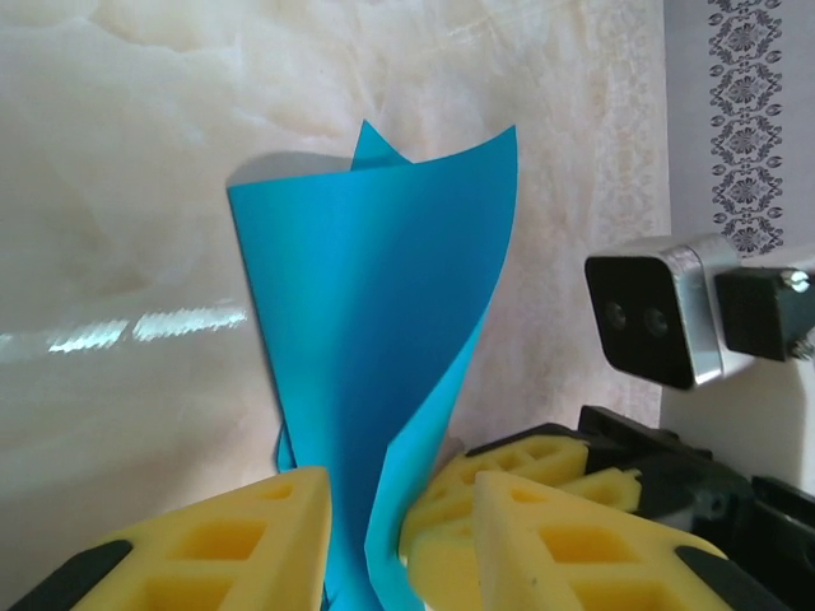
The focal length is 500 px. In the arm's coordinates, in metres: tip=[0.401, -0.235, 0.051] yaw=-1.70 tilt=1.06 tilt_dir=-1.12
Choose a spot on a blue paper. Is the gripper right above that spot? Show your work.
Blue paper: pixel (375, 261)
Where the gripper would land: (277, 464)
Error right in the image: about 0.027 m
Error up in the image: about 0.049 m
Image right, in the arm's axes = (cos(yaw), sin(yaw)) = (cos(-1.70), sin(-1.70)) = (-0.129, -0.992)
Image up, in the arm's axes = (-sin(yaw), cos(yaw)) = (0.992, -0.129)
Move = error right * image right + error up * image up = 0.027 * (-0.129, -0.992) + 0.049 * (0.992, -0.129) = (0.045, -0.033) m
Target = tip + move = (0.401, -0.235) + (0.045, -0.033) = (0.446, -0.268) m
Distance to move = sqrt(0.045^2 + (-0.033)^2) = 0.056 m
Lined up (within 0.02 m)? 0.056 >= 0.02, so no
